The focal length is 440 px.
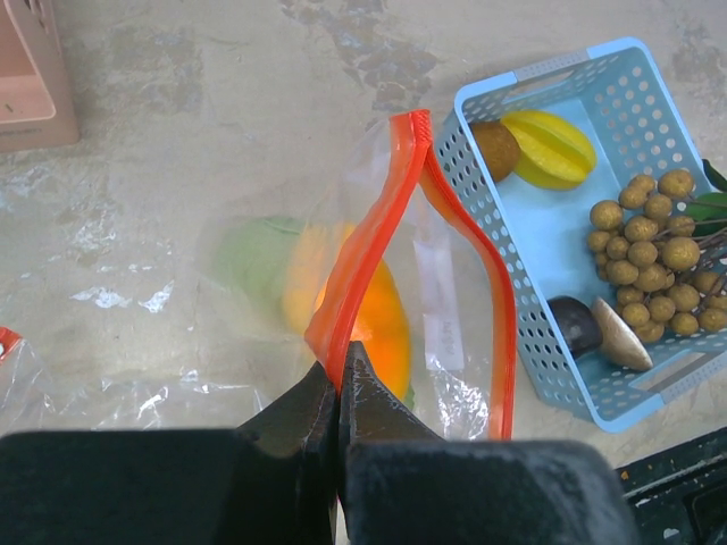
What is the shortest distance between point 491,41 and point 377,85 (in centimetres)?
14.1

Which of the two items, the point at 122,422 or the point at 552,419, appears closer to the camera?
the point at 122,422

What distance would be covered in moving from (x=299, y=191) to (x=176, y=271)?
0.405ft

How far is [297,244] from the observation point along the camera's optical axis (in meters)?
0.383

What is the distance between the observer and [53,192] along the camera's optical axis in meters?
0.346

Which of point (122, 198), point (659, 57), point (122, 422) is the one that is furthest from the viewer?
point (659, 57)

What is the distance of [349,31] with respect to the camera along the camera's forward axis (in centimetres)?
42.5

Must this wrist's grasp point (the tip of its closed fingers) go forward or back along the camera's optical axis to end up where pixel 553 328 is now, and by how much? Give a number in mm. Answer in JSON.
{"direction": "forward", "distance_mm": 187}

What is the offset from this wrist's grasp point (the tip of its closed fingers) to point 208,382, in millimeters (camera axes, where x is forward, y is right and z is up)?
(204, -120, -60)

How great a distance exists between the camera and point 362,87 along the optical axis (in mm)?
419

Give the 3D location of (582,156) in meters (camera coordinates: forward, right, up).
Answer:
(0.409, 0.198, 0.112)

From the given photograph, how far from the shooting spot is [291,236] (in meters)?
0.384

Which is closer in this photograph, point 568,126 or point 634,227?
point 634,227

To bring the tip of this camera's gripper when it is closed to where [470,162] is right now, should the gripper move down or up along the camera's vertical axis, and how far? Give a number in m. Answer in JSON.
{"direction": "up", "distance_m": 0.117}

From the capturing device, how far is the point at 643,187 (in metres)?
0.390

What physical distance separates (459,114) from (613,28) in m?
0.305

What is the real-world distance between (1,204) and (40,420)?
0.167 m

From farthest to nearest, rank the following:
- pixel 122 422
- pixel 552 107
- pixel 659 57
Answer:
1. pixel 659 57
2. pixel 552 107
3. pixel 122 422

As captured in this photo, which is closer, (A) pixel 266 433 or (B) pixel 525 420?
(A) pixel 266 433

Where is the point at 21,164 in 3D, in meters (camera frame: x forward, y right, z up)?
(0.343, -0.274, 0.088)

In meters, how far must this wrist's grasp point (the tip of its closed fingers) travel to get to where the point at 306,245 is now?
0.246

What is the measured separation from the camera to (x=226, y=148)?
0.382 meters

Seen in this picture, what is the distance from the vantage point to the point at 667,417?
1.463ft

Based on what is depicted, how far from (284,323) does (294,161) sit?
14.3 cm

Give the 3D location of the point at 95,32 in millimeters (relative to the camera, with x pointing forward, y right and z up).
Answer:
(370, -232, 207)

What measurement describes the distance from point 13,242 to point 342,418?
1.215 feet

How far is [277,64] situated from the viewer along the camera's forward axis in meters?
0.403
